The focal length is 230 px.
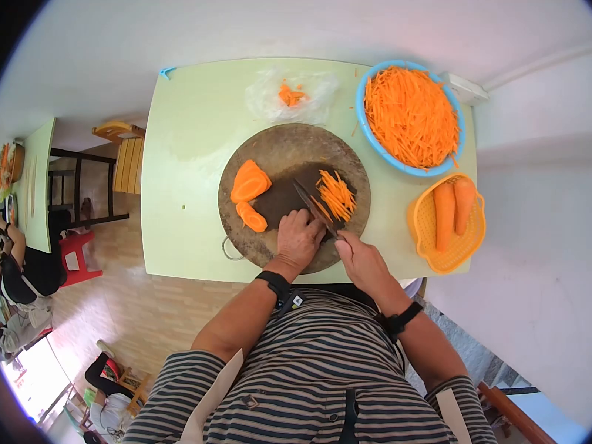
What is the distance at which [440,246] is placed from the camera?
20.21 inches

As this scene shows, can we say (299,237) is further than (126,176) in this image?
No

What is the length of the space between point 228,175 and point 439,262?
1.836 ft

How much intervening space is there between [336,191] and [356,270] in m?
0.18

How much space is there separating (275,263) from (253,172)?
18.5cm

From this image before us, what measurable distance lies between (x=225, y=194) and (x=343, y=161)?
26.9 cm

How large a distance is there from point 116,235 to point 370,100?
1562 mm

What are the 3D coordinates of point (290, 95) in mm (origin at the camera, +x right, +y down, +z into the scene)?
(-18, -301, 483)

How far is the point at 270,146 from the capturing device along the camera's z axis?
0.47 m

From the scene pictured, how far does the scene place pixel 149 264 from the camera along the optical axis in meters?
0.53

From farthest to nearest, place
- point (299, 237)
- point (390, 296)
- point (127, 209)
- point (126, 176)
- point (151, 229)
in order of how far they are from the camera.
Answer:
1. point (127, 209)
2. point (126, 176)
3. point (151, 229)
4. point (299, 237)
5. point (390, 296)

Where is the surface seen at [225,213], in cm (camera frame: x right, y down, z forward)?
(-15.6, -1.8, 48.8)

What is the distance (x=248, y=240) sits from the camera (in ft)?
1.62

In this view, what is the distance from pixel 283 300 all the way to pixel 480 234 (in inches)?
20.52

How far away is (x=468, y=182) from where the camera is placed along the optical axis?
0.43 meters

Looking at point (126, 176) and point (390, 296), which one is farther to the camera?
point (126, 176)

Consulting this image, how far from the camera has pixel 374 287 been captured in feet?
1.21

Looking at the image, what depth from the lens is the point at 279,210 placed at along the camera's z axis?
1.589 ft

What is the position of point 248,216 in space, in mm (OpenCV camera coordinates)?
(-101, -12, 472)

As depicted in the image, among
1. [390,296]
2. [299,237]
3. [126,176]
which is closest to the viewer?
[390,296]

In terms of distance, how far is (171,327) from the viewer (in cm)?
119.5

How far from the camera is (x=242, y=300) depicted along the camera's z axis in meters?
0.35

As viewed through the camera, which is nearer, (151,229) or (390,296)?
(390,296)
